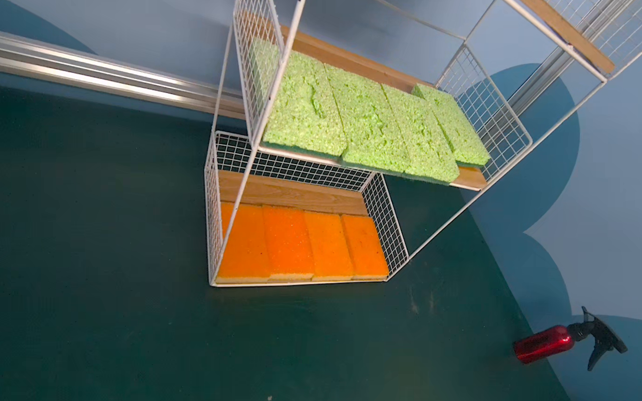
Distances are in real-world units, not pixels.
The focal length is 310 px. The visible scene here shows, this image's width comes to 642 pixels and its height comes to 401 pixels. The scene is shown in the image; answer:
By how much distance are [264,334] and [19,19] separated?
1.457 feet

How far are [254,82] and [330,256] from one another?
27.8cm

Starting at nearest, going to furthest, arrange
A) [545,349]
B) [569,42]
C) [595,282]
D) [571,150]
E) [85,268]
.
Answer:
[569,42], [85,268], [545,349], [595,282], [571,150]

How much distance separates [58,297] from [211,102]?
299 millimetres

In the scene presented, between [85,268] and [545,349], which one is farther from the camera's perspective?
[545,349]

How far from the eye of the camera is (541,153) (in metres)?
0.69

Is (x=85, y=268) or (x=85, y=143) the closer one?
(x=85, y=268)

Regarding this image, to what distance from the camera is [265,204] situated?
506 mm

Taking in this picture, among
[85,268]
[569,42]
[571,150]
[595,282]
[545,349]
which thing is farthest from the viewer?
[571,150]

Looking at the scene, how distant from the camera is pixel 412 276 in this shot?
57.9cm

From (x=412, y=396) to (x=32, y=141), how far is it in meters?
0.61

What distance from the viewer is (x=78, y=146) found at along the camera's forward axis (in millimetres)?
478

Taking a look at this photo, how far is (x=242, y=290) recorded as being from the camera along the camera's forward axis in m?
0.44

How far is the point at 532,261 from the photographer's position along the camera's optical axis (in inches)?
26.88

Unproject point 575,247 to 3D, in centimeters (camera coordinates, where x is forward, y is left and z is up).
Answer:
(61.3, -56.0, -9.5)

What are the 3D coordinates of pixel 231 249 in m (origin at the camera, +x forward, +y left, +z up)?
(0.433, 0.115, -0.064)

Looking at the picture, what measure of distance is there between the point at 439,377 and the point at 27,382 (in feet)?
1.68

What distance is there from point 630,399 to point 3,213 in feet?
3.37

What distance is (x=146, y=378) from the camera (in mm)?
345

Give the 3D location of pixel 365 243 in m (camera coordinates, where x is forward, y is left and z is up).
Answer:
(0.531, -0.079, -0.073)

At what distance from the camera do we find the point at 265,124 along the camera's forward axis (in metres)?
0.24

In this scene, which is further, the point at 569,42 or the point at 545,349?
the point at 545,349

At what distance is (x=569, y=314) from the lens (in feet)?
1.99
